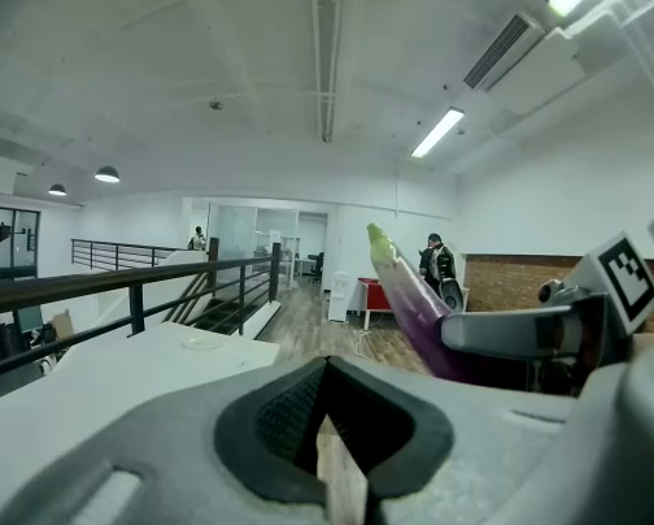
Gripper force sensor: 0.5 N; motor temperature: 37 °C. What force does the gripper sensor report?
0.5 N
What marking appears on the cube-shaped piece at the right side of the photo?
It bears a black and white square marker with a blocky, pixel-like pattern.
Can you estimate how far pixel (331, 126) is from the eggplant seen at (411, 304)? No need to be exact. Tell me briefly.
Estimated: 390 cm.
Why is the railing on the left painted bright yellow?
It is not yellow; it is dark.
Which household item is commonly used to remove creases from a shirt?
A clothes iron.
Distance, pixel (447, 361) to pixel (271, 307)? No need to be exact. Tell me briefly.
About 365 cm, straight-line.
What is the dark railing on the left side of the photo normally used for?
It is normally used to keep people from falling over an edge and to provide a handhold.
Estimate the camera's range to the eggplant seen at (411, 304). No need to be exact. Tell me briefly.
Roughly 14 cm from the viewpoint.
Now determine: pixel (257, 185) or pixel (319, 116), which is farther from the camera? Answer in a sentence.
Pixel (257, 185) is deeper.
